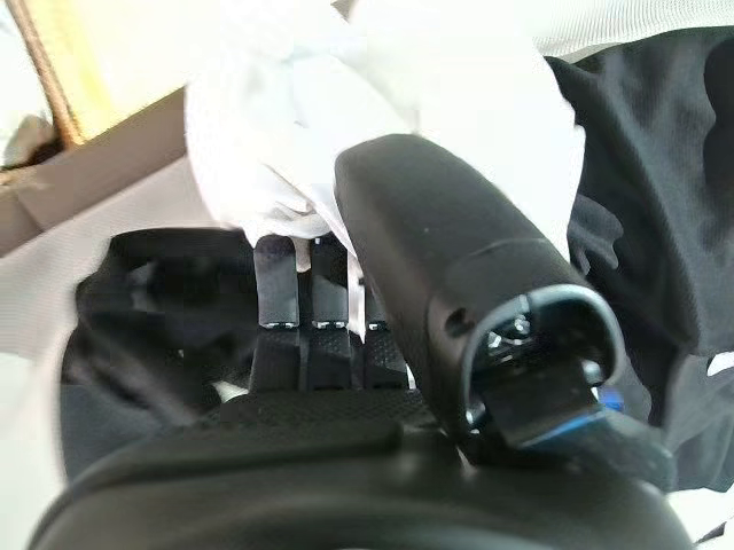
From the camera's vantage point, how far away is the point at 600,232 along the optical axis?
23.3 cm

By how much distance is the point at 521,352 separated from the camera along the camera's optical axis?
5.2 cm

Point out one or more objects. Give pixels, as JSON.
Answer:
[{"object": "white cloth", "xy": [379, 81]}]

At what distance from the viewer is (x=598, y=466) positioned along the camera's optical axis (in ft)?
0.15

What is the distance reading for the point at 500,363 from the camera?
0.05m

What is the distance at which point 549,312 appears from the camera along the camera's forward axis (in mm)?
50

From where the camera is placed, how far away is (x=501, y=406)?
0.05 m

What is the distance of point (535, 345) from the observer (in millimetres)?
52

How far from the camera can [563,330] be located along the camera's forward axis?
52mm

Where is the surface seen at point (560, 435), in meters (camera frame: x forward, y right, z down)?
(0.048, 0.027, 0.023)
